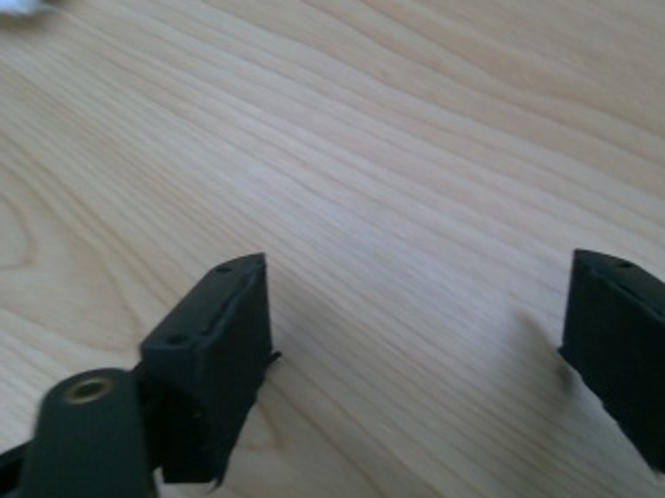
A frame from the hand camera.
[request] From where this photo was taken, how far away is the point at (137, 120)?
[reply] 14.1 cm
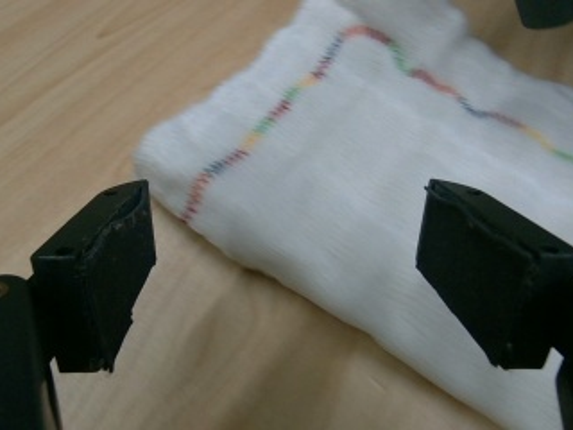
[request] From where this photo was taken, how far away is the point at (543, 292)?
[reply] 7.3 cm
